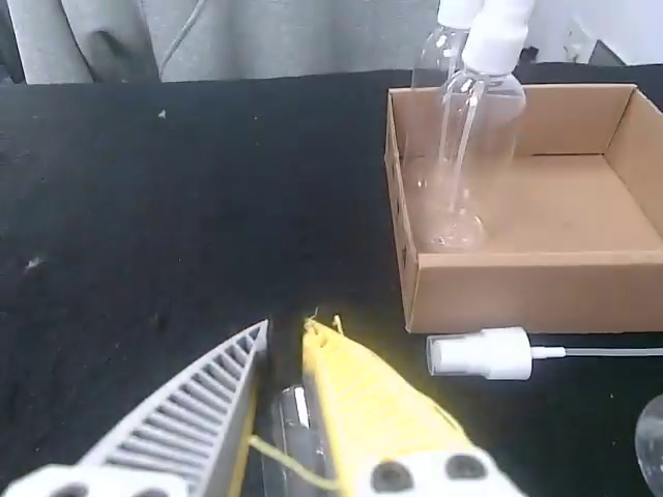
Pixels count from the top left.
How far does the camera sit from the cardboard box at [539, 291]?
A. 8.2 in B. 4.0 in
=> A. 8.2 in
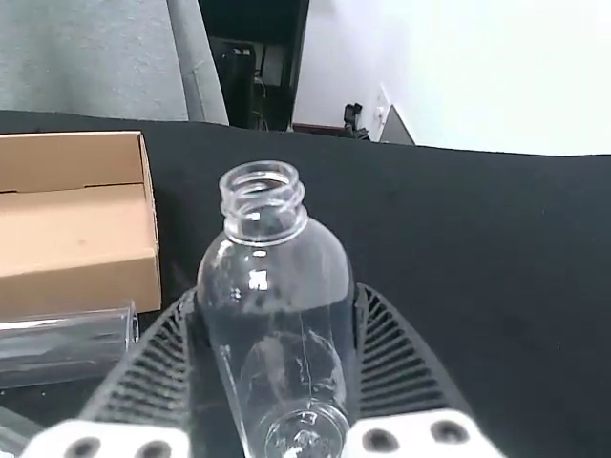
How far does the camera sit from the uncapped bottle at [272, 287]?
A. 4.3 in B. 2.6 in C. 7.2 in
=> A. 4.3 in
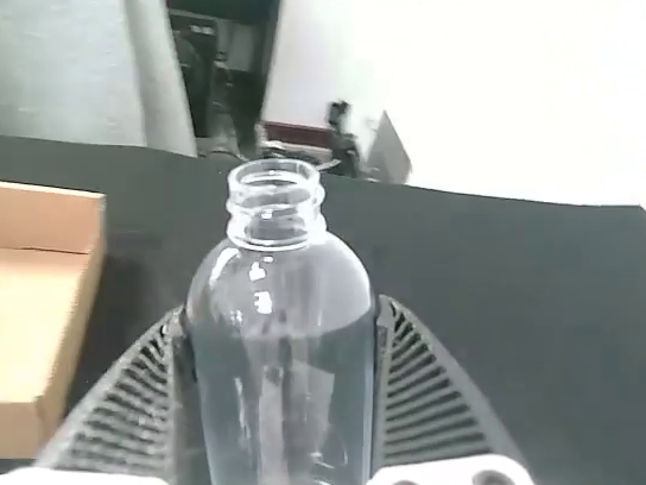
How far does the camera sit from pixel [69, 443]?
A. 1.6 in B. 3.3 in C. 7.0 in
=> B. 3.3 in
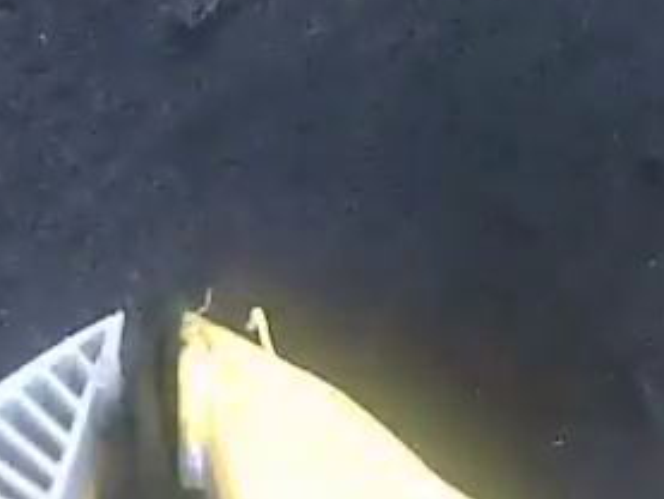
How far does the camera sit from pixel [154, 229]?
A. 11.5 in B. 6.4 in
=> B. 6.4 in
